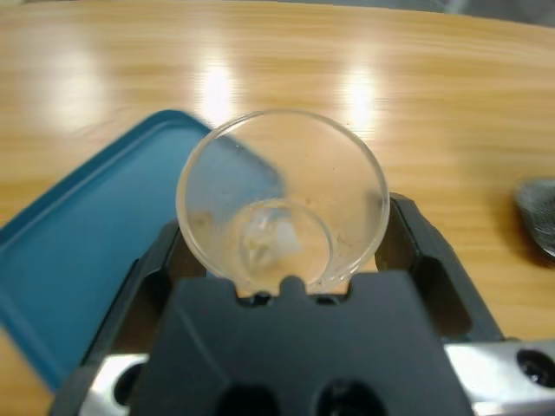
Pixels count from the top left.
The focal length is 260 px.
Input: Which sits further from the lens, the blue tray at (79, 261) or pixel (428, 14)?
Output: pixel (428, 14)
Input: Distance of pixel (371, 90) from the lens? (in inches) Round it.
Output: 12 in
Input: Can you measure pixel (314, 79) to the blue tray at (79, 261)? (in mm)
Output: 312 mm
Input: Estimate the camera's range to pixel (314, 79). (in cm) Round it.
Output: 32 cm
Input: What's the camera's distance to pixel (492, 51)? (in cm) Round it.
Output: 36 cm
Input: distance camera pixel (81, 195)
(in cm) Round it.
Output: 24 cm
